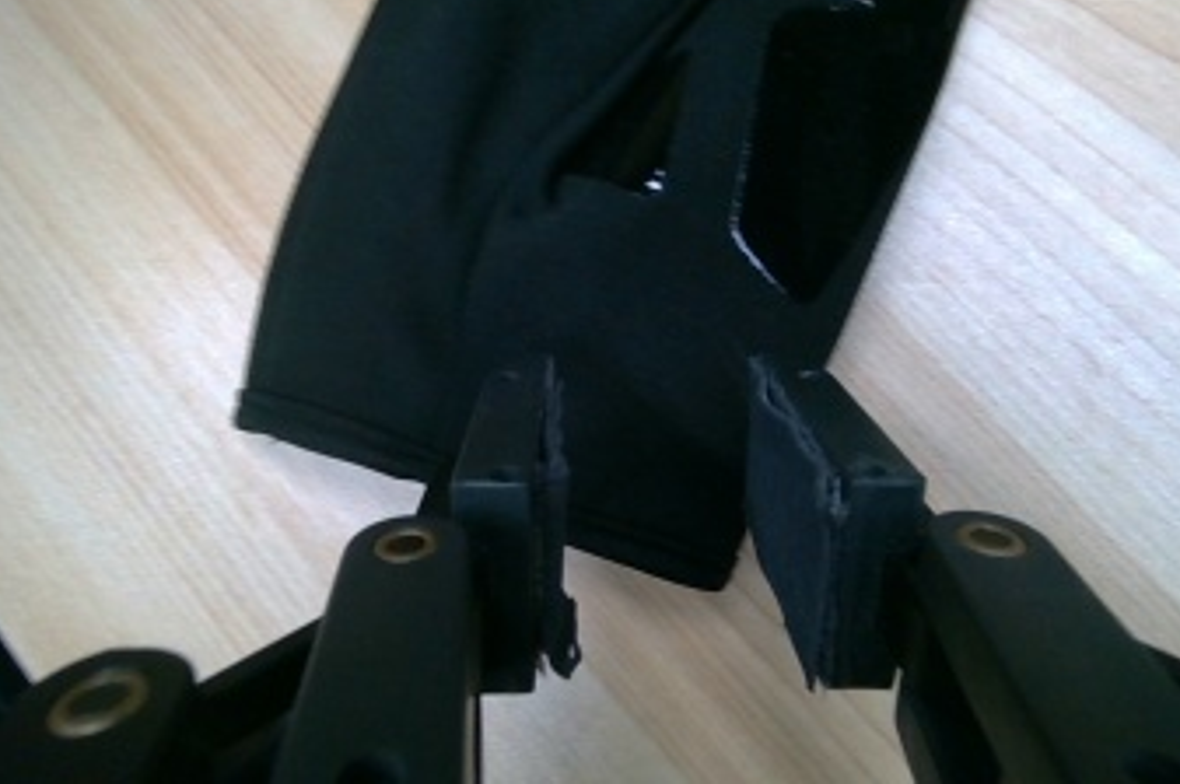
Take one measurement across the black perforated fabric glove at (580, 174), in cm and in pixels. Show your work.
Actual size ≈ 9.6 cm
Opposite edges: (341, 89), (858, 274)
Size in pixels = √((858 − 341)² + (274 − 89)²) = 549 px
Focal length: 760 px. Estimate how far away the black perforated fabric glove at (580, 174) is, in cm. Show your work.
Distance from the camera = focal length × actual size / size in pixels = 760 × 9.6 / 549 = 13.3 cm
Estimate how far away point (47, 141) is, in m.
0.157
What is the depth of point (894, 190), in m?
0.127
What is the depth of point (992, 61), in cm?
13.2
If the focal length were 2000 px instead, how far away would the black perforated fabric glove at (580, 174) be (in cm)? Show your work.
Distance from the camera = focal length × actual size / size in pixels = 2000 × 9.6 / 549 = 35.0 cm
